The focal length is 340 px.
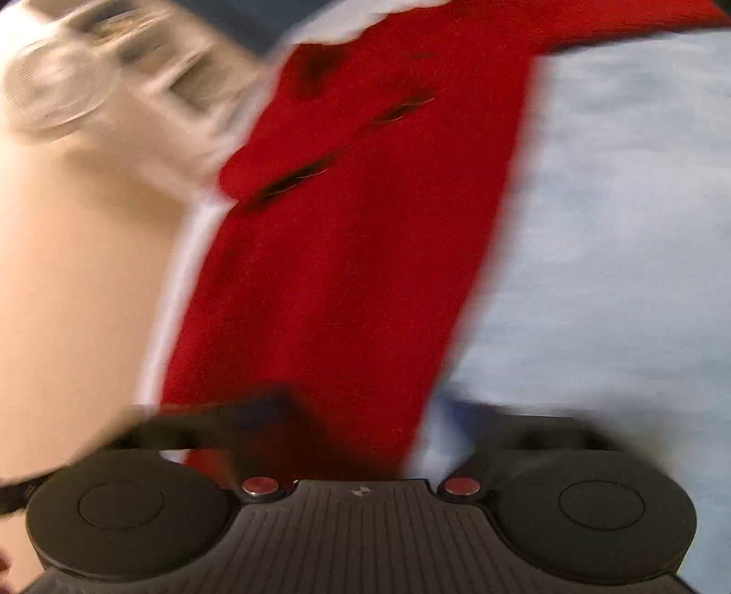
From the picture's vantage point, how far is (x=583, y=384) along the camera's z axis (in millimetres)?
97

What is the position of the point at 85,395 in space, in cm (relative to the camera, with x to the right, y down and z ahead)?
(-70.4, 20.8, 63.3)

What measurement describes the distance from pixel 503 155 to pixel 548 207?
0.047m

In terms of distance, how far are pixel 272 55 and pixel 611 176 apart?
1.274 metres

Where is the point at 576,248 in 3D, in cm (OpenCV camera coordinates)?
(8.6, -2.6, 11.8)

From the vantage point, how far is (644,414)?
0.259 ft

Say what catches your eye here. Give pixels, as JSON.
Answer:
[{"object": "sweater", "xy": [347, 256]}]

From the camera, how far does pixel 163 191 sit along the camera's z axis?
1000mm

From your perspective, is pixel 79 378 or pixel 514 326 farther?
pixel 79 378

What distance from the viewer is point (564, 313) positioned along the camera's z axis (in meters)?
0.112

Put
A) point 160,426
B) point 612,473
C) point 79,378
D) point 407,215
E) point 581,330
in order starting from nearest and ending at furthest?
point 612,473 < point 160,426 < point 581,330 < point 407,215 < point 79,378

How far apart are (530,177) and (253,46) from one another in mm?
1312

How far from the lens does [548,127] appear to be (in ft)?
0.493

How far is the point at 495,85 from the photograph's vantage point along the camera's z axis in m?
0.185

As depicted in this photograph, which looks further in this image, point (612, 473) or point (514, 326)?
point (514, 326)

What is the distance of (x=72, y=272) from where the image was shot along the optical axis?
67.7 centimetres

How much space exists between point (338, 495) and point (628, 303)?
11.4 centimetres

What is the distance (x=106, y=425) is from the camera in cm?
65.9
